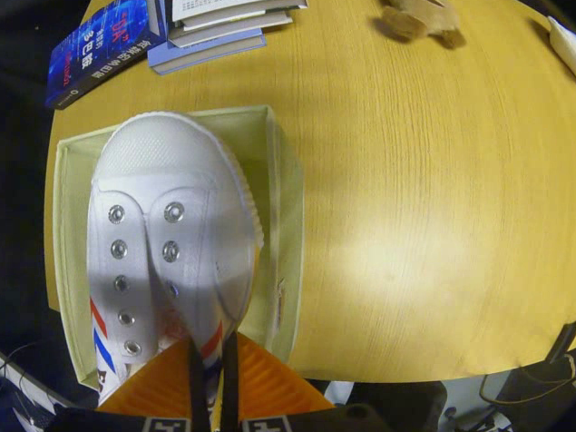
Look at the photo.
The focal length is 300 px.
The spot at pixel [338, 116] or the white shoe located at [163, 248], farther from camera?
The spot at pixel [338, 116].
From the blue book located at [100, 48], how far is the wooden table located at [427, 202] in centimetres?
My estimate is 52 centimetres.
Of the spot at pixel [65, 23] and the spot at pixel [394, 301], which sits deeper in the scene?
The spot at pixel [65, 23].
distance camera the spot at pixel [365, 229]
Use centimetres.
I'd estimate 34 centimetres.
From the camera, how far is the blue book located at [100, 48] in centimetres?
32 centimetres, roughly.
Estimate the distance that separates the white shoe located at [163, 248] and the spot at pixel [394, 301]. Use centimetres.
That's roughly 31 centimetres.
